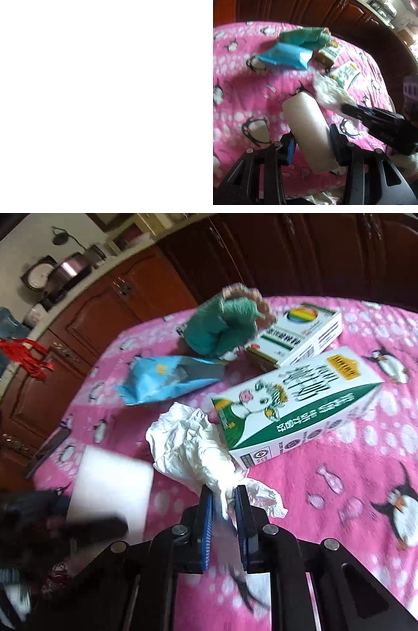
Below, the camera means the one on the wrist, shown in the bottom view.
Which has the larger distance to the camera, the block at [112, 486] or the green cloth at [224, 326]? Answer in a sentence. From the camera's viewpoint, the farther of the block at [112, 486] and the green cloth at [224, 326] is the green cloth.
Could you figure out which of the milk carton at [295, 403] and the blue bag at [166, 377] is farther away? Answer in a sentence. Between the blue bag at [166, 377] and the milk carton at [295, 403], the one that lies farther from the camera is the blue bag.
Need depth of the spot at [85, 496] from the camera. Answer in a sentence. From the viewpoint of this photo, the spot at [85, 496] is 108 millimeters away.
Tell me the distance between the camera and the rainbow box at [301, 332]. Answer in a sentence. The rainbow box at [301, 332] appears at a camera distance of 160 millimeters.
